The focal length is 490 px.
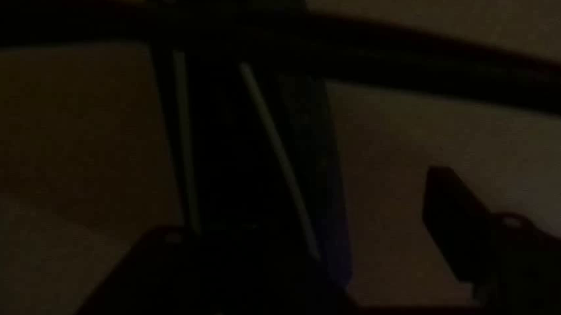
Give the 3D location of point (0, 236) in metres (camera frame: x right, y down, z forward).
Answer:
(-0.150, 0.042, 0.255)

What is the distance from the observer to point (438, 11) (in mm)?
265

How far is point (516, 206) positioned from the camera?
0.972ft

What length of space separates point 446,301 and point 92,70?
24.6 cm

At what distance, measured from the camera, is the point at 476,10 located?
268mm

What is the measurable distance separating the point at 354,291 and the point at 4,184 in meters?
0.204

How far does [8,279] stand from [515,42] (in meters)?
0.308

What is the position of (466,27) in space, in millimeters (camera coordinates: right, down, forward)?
(102, -72, 269)

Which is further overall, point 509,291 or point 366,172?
point 366,172

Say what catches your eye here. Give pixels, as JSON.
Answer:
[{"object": "bag", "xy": [237, 131]}, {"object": "blurred dark band", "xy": [401, 55]}]

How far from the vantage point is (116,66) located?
0.246 m

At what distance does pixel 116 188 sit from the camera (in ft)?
0.849

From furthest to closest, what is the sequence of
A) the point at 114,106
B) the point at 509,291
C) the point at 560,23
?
1. the point at 560,23
2. the point at 114,106
3. the point at 509,291

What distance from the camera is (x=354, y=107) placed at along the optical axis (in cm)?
26.9

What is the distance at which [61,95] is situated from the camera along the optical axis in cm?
24.5

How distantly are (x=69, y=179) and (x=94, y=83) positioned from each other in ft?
0.175

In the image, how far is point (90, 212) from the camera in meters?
0.260

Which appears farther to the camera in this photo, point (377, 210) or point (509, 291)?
point (377, 210)
